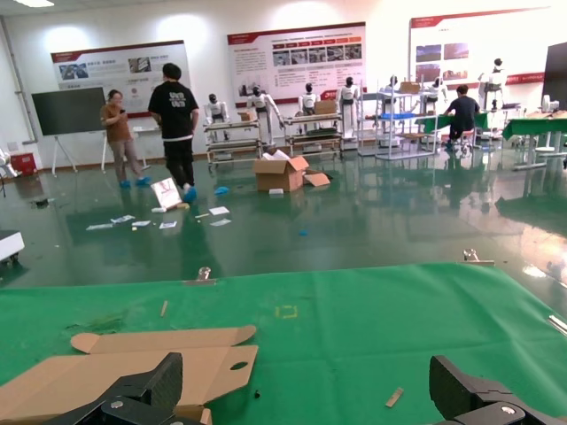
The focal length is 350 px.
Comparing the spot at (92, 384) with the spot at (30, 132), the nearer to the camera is the spot at (92, 384).
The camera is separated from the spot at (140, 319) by sixty-four centimetres.
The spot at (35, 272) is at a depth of two hundred seventy-nine centimetres.
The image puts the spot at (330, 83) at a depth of seven hundred six centimetres.
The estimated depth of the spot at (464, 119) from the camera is five hundred seventy-seven centimetres.
